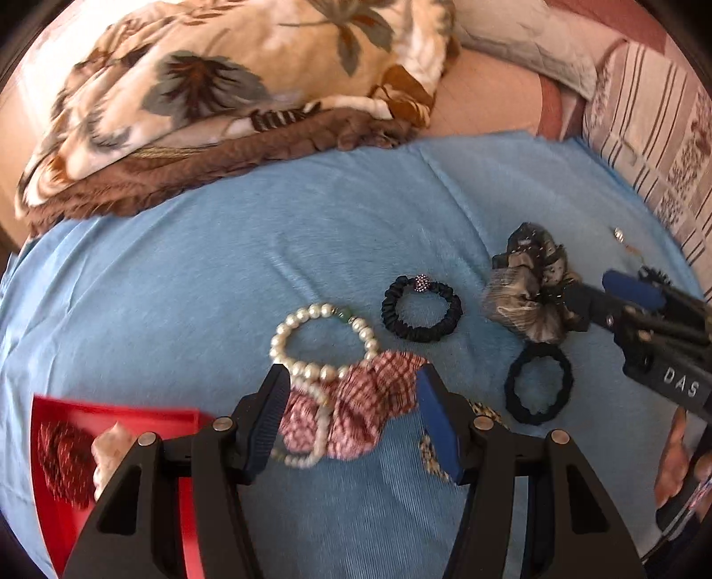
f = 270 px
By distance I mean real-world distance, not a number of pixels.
Q1. need distance pixel [538, 387] to pixel [361, 188]
Use a full sentence.
A1. The 3D distance between pixel [538, 387] and pixel [361, 188] comes to 9.6 inches.

Q2. Is pixel [395, 470] less than 13 inches from the camera?
A2. Yep.

Q3. Find which of pixel [361, 188] and pixel [511, 267] lies farther from the camera. Use a full sentence.
A3. In this photo, of pixel [361, 188] and pixel [511, 267], the more distant one is pixel [361, 188].

Q4. If I'm looking through this camera, how far away is pixel [488, 384]? Use a full sentence.
A4. The distance between the camera and pixel [488, 384] comes out to 6.5 inches.

Q5. Work out how far pixel [538, 387] is from the camera's viewpoint. Use a full sentence.
A5. Seen from the camera, pixel [538, 387] lies at a depth of 6.3 inches.

